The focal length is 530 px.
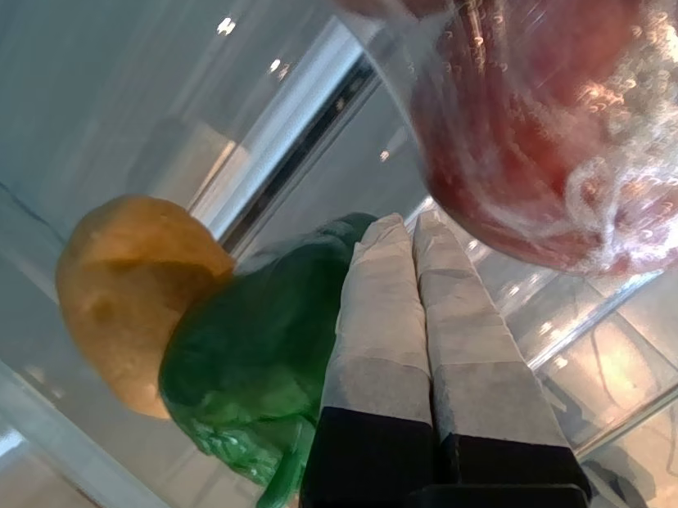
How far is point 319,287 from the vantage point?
5.48 inches

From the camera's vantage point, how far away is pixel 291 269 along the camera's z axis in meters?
0.145

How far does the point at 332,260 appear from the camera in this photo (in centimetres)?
14.3

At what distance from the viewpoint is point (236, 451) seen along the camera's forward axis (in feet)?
0.465

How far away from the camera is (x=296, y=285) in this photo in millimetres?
141
